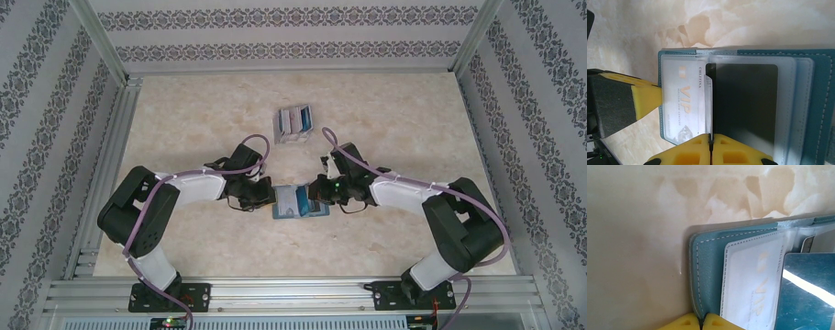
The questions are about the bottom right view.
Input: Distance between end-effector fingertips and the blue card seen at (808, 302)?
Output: 79 mm
